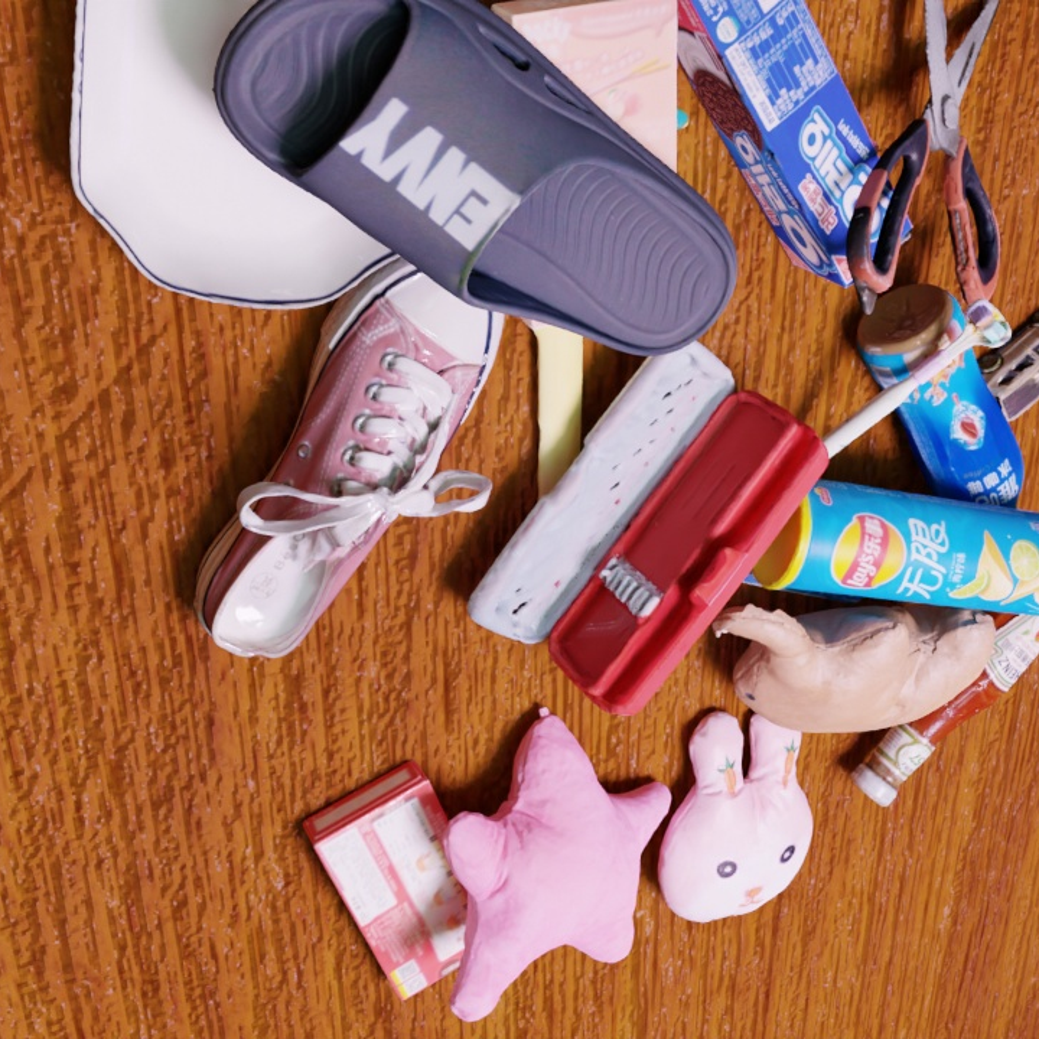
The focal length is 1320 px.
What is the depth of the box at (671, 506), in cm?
74.3
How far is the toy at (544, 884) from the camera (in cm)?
82.9
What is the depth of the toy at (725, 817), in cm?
91.8
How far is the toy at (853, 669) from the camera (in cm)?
85.2
